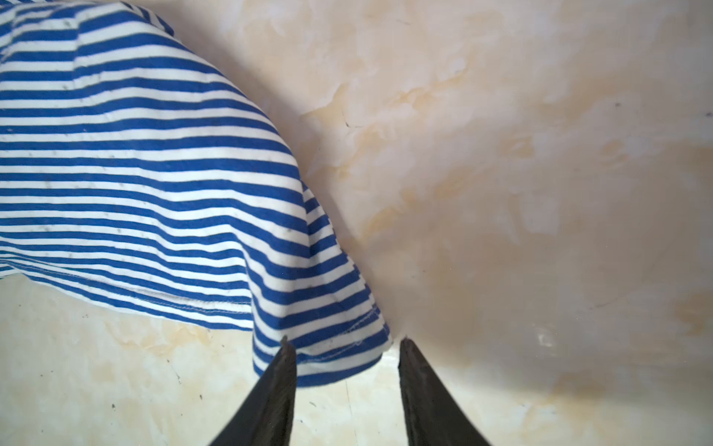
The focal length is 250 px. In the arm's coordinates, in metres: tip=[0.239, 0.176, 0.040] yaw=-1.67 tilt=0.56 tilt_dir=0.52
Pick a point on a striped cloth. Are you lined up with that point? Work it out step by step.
Striped cloth: at (162, 214)
Going straight down, the gripper lands at: (361, 330)
Offset right in the picture ≈ -0.103 m
Offset up in the picture ≈ 0.049 m
Picture right, in the arm's axes = (cos(yaw), sin(yaw)) = (cos(-1.67), sin(-1.67)) = (-0.099, -0.995)
Picture up, in the arm's axes = (-sin(yaw), cos(yaw)) = (0.995, -0.099)
Move = offset right × picture right + offset up × picture up = -0.103 × (-0.099, -0.995) + 0.049 × (0.995, -0.099) = (0.059, 0.098) m
Target = tip + move = (0.239, 0.176) + (0.059, 0.098) = (0.298, 0.274) m
Length of the move = √(0.059² + 0.098²) = 0.114 m
Lined up (within 0.02 m)? 0.114 ≥ 0.02, so no
